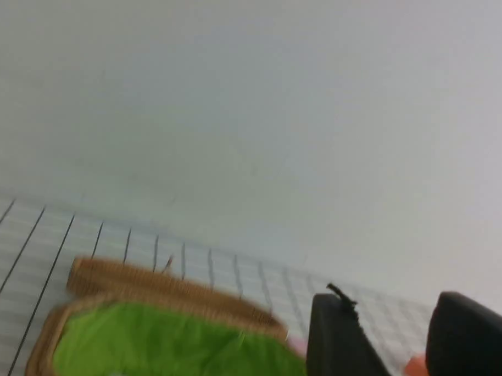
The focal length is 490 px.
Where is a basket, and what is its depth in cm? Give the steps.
Location: (99, 275)
Edge pixels: (71, 270), (271, 314)
Apparent span = sqrt((271 - 71)**2 + (314 - 270)**2) = 205 px
Real span ~ 25.2 cm
Depth = focal length * real span / apparent span = 490 * 25.2 / 205 = 60.2 cm
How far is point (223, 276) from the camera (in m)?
0.776
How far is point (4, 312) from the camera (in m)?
0.538
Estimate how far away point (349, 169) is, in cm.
78.1
